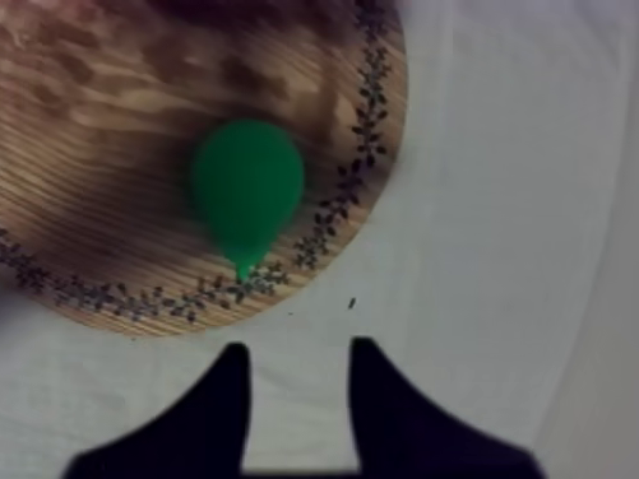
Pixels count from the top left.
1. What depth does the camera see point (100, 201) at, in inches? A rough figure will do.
11 inches
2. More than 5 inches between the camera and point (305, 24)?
yep
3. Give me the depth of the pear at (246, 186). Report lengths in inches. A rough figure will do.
10 inches
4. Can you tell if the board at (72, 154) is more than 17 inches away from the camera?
nope
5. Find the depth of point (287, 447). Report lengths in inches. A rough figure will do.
14 inches
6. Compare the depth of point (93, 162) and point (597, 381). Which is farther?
point (597, 381)
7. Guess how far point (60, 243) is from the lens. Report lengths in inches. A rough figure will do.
10 inches
